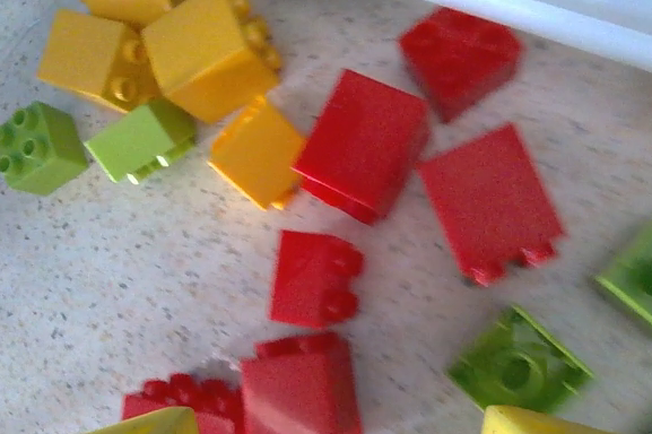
- Nearer to camera: the red lego seen at x=492, y=204, or the lime brick seen at x=40, y=152? Reply in plain English.
- Pretty sure it's the red lego.
- Please check if the lime brick seen at x=40, y=152's width goes beyond 0.02 metres.
- Yes
- Give me the direct distance from the white container seen at x=637, y=27 to the red lego seen at x=492, y=204. Reply in plain English.
- roughly 0.061 metres
- If I'm looking through this camera, how far away is the white container? Reply in plain English.
- Approximately 0.121 metres.
